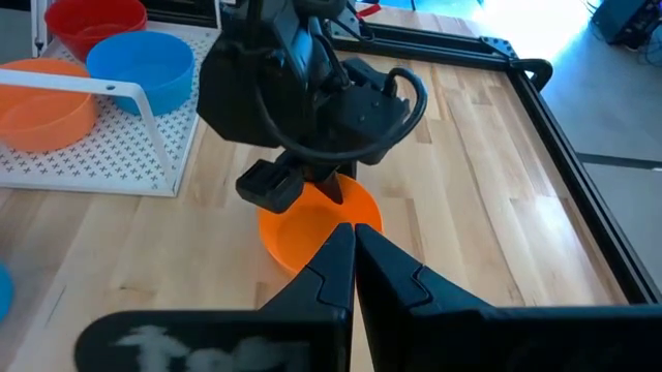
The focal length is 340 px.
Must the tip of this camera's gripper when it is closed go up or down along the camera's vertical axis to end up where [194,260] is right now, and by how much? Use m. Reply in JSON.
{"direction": "down", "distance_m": 0.056}

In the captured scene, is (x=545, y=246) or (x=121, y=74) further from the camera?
(x=121, y=74)

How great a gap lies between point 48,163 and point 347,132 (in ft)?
1.11

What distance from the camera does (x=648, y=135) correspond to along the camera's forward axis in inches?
82.70

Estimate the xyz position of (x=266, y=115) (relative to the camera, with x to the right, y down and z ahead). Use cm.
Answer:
(-3.7, -4.0, 19.8)

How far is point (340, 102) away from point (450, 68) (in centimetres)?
42.7

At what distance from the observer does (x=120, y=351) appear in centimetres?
3.4

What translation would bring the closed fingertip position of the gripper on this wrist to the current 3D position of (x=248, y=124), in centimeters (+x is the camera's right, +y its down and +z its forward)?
(-6.0, -5.5, 9.8)

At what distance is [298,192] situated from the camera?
0.911 ft

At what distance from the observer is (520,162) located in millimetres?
479

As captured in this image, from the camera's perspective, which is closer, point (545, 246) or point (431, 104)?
point (545, 246)

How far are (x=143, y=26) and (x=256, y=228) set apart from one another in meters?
0.34

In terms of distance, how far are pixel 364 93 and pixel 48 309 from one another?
31.9cm

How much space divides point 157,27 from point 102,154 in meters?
0.26

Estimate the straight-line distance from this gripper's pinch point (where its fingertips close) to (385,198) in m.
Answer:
0.30

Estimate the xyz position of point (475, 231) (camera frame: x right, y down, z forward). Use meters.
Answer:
(0.172, 0.056, 0.395)

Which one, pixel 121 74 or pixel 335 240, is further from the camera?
pixel 121 74

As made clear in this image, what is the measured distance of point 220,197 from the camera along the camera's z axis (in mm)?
372

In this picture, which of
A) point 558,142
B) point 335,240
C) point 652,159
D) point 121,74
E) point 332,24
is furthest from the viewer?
point 652,159

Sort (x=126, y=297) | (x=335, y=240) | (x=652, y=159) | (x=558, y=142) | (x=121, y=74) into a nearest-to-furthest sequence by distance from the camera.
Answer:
(x=335, y=240) → (x=126, y=297) → (x=121, y=74) → (x=558, y=142) → (x=652, y=159)

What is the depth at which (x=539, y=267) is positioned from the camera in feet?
1.24

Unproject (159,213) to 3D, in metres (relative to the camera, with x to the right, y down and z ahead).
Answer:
(-0.177, 0.031, 0.350)

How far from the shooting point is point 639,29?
8.960 feet

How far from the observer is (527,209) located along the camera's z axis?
428mm

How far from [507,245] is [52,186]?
50.1cm

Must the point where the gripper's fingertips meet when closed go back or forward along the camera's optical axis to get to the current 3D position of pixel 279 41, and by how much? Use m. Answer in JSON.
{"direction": "forward", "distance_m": 0.067}

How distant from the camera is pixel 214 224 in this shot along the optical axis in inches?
13.82
